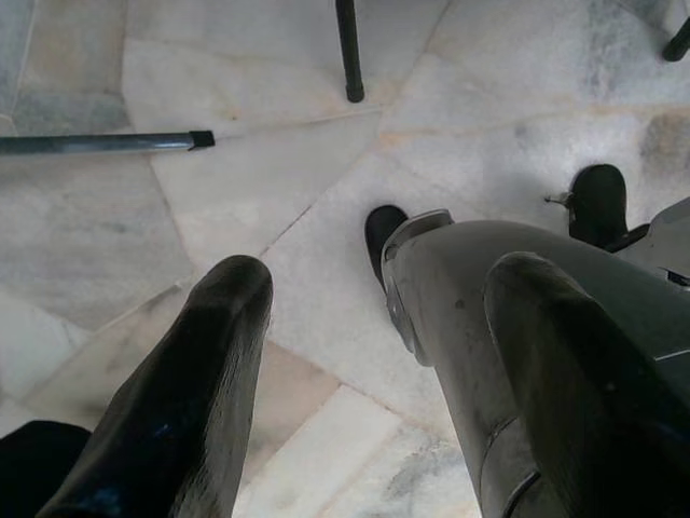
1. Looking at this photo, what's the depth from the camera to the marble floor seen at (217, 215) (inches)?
Measured from the camera, the marble floor seen at (217, 215) is 23.4 inches away.
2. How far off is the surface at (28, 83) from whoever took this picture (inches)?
The distance between the lens and the surface at (28, 83) is 22.2 inches.
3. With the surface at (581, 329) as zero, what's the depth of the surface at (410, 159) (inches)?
Depth-wise, the surface at (410, 159) exceeds the surface at (581, 329) by 20.0 inches.
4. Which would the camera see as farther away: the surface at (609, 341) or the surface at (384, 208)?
Of the surface at (609, 341) and the surface at (384, 208), the one sitting further away is the surface at (384, 208).
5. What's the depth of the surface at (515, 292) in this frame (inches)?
The distance between the lens and the surface at (515, 292) is 3.6 inches.
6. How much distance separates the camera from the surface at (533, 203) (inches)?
The range from the camera to the surface at (533, 203) is 22.8 inches.
